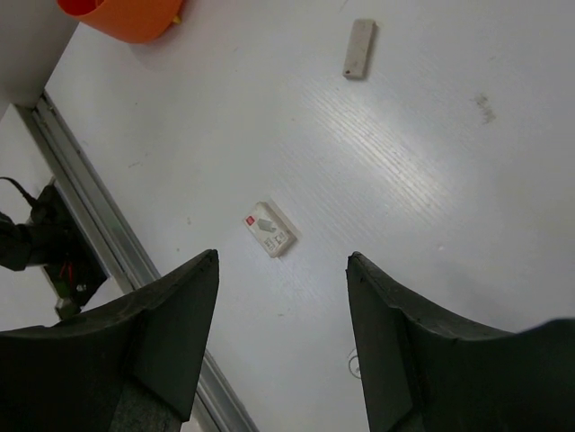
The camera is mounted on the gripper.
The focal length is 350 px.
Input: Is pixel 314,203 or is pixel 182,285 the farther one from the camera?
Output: Pixel 314,203
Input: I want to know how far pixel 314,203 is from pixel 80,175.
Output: 40.2 centimetres
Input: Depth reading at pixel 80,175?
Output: 54.5 centimetres
